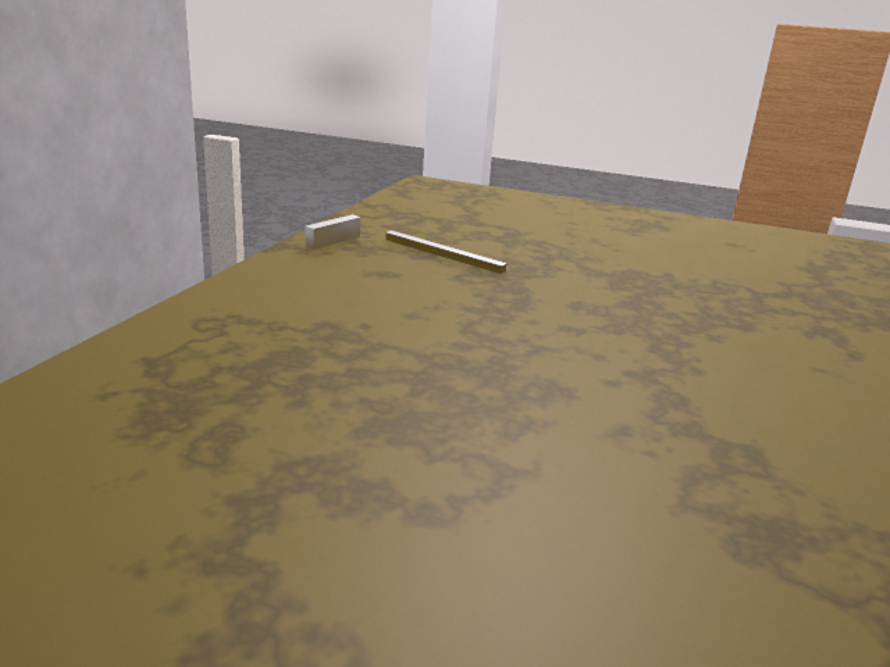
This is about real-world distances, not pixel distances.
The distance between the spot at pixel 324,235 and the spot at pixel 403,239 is 8cm.
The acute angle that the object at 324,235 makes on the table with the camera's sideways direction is 52°.
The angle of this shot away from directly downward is 66°.
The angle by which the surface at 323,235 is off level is 89°.
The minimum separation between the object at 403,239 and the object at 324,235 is 3cm.
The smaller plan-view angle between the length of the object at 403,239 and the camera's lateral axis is 36°.
